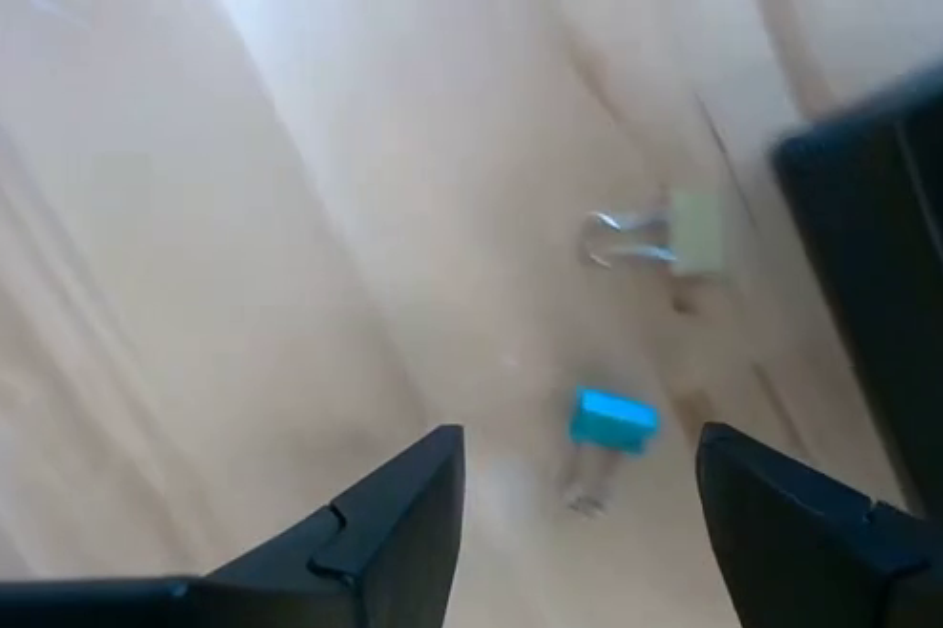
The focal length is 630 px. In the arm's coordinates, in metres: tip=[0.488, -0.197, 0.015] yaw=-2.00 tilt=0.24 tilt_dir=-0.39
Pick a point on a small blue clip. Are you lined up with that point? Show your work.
Small blue clip: at (611, 420)
Where the gripper would land: (587, 435)
Offset right in the picture ≈ 0.004 m
Offset up in the picture ≈ 0.003 m
Picture right, in the arm's axes = (cos(yaw), sin(yaw)) = (cos(-2.00), sin(-2.00)) = (-0.416, -0.909)
Picture up, in the arm's axes = (-sin(yaw), cos(yaw)) = (0.909, -0.416)
Move = offset right × picture right + offset up × picture up = 0.004 × (-0.416, -0.909) + 0.003 × (0.909, -0.416) = (0.001, -0.005) m
New position = tip + move = (0.488, -0.197) + (0.001, -0.005) = (0.489, -0.202) m
Length of the move = √(0.001² + (-0.005)²) = 0.005 m
Lined up (within 0.02 m)? 0.005 < 0.02, so yes
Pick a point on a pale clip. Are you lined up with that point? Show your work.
Pale clip: at (669, 231)
Where the gripper would land: (587, 435)
Offset right in the picture ≈ 0.014 m
Offset up in the picture ≈ 0.038 m
Picture right, in the arm's axes = (cos(yaw), sin(yaw)) = (cos(-2.00), sin(-2.00)) = (-0.416, -0.909)
Picture up, in the arm's axes = (-sin(yaw), cos(yaw)) = (0.909, -0.416)
Move = offset right × picture right + offset up × picture up = 0.014 × (-0.416, -0.909) + 0.038 × (0.909, -0.416) = (0.029, -0.029) m
New position = tip + move = (0.488, -0.197) + (0.029, -0.029) = (0.517, -0.226) m
Length of the move = √(0.029² + (-0.029)²) = 0.041 m
Lined up (within 0.02 m)? 0.041 ≥ 0.02, so no
